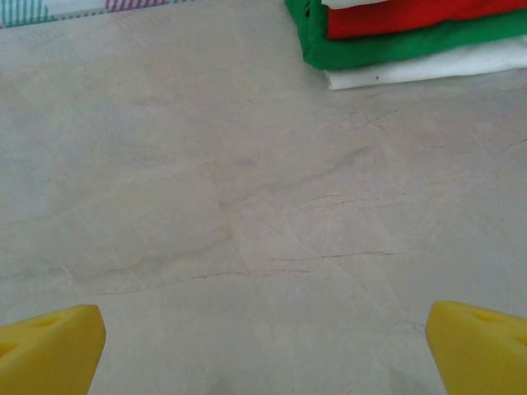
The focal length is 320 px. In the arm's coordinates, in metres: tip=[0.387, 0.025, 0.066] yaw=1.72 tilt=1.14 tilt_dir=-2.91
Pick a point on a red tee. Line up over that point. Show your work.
Red tee: at (412, 16)
Where the gripper would land: (286, 361)
Gap right in the image ≈ 0.090 m
Gap up in the image ≈ 0.172 m
Image right, in the arm's axes = (cos(yaw), sin(yaw)) = (cos(1.72), sin(1.72)) = (-0.149, 0.989)
Image up, in the arm's axes = (-sin(yaw), cos(yaw)) = (-0.989, -0.149)
Move = gap right × image right + gap up × image up = 0.090 × (-0.149, 0.989) + 0.172 × (-0.989, -0.149) = (-0.184, 0.063) m
Goal = tip + move = (0.387, 0.025) + (-0.184, 0.063) = (0.203, 0.088) m
Length of the move = √((-0.184)² + 0.063²) = 0.194 m
Lined up before moving (within 0.02 m)? 0.194 ≥ 0.02, so no
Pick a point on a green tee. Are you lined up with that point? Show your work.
Green tee: at (395, 44)
Where the gripper would land: (286, 361)
Gap right in the image ≈ 0.081 m
Gap up in the image ≈ 0.171 m
Image right, in the arm's axes = (cos(yaw), sin(yaw)) = (cos(1.72), sin(1.72)) = (-0.149, 0.989)
Image up, in the arm's axes = (-sin(yaw), cos(yaw)) = (-0.989, -0.149)
Move = gap right × image right + gap up × image up = 0.081 × (-0.149, 0.989) + 0.171 × (-0.989, -0.149) = (-0.181, 0.055) m
Goal = tip + move = (0.387, 0.025) + (-0.181, 0.055) = (0.206, 0.080) m
Length of the move = √((-0.181)² + 0.055²) = 0.189 m
Lined up (within 0.02 m)? 0.189 ≥ 0.02, so no
